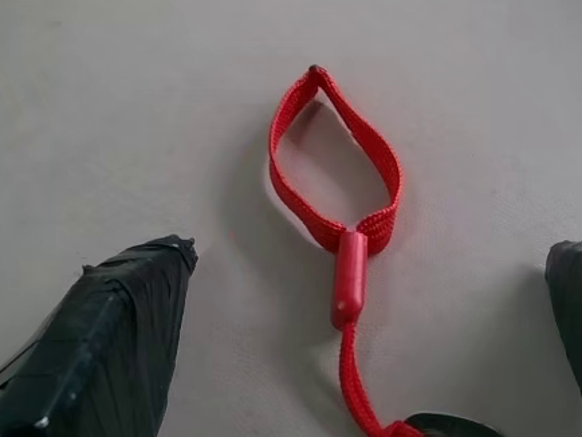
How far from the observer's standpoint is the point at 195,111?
131 millimetres

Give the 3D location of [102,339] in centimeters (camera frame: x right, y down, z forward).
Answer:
(-2.3, 1.5, 6.5)

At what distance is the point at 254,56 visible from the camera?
0.460ft

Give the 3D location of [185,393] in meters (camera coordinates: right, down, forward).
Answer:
(-0.018, 0.031, 0.094)

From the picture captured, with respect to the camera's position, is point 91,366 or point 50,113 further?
point 50,113

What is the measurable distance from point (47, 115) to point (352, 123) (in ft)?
0.248

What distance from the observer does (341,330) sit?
3.85 inches

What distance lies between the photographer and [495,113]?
12.5 centimetres

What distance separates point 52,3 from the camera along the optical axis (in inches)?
6.24

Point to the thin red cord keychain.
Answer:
(341, 200)

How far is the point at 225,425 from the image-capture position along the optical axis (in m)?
0.090

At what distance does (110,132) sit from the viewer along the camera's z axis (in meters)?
0.130

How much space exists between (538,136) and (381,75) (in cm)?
4.1

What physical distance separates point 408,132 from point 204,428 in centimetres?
7.7

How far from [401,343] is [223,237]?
42mm

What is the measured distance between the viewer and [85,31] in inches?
5.93

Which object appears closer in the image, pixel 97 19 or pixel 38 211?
pixel 38 211

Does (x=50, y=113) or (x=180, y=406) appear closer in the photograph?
(x=180, y=406)
